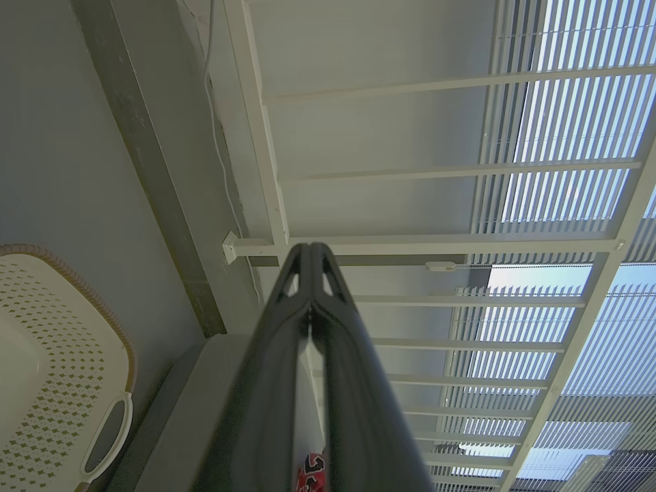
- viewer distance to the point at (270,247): 36.5 in.
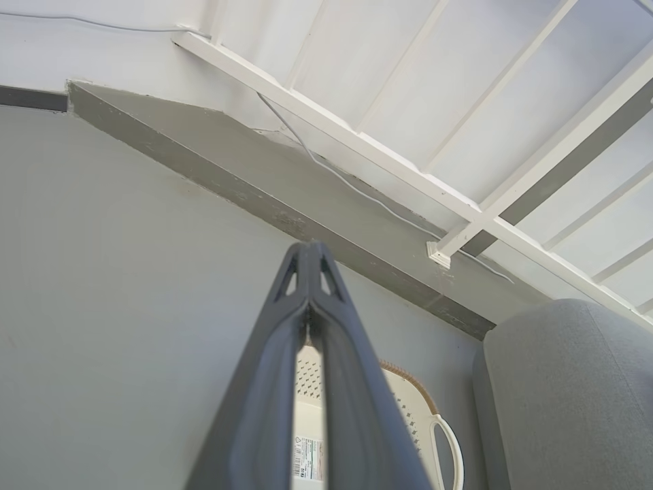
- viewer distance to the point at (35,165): 22.8 in.
